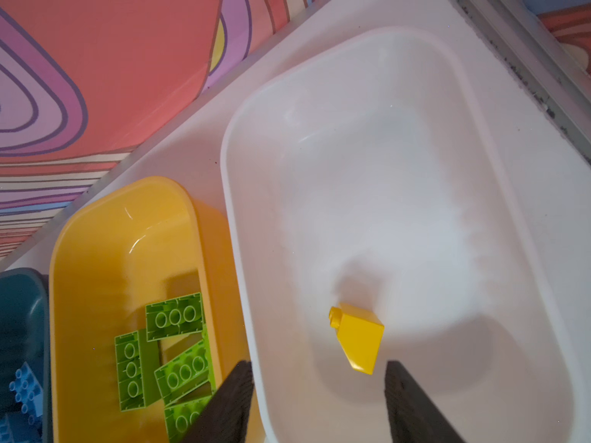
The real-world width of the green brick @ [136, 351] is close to 4.1 centimeters.
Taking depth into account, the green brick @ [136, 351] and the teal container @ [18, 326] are 20.1 centimeters apart.
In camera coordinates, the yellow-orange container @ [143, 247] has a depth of 27.9 centimeters.
